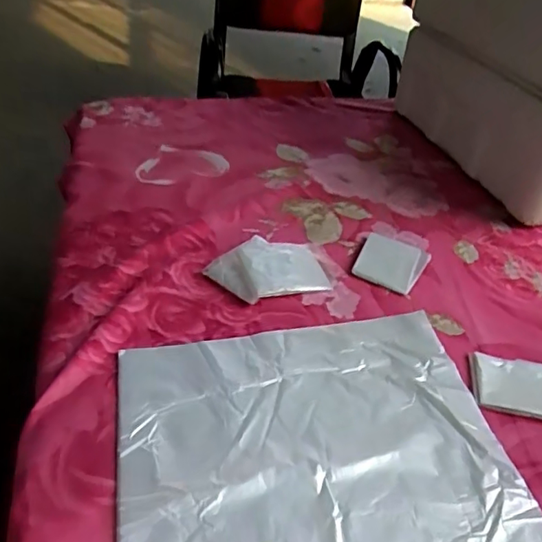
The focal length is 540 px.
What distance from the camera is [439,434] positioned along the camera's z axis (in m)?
0.441

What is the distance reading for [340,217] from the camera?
68.6 centimetres

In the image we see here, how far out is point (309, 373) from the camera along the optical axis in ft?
1.576

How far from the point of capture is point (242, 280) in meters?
0.555

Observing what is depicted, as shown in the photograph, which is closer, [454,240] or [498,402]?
[498,402]

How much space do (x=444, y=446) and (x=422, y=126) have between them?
55.4cm

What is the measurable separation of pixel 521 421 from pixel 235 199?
407 mm

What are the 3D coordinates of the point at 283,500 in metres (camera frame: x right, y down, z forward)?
(0.009, 0.168, 0.394)

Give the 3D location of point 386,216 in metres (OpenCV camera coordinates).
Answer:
(0.146, -0.069, 0.680)

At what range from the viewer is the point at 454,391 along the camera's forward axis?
1.560 ft

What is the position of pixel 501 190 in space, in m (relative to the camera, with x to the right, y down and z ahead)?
(0.302, -0.106, 0.707)

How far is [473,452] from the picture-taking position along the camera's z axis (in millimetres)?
432

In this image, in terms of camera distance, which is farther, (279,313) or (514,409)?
(279,313)

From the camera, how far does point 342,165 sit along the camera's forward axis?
0.757 meters

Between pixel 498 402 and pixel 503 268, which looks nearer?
pixel 498 402

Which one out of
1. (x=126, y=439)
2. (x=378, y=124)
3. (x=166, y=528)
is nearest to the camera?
(x=166, y=528)

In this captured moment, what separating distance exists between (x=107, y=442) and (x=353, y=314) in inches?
10.38

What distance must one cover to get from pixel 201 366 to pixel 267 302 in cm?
10.2

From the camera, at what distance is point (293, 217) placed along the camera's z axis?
0.685 m

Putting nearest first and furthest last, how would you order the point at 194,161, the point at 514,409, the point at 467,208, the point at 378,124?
1. the point at 514,409
2. the point at 467,208
3. the point at 194,161
4. the point at 378,124

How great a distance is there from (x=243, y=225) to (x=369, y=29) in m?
1.087

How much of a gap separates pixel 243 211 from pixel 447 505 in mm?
399

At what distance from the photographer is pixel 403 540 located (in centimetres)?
37.6
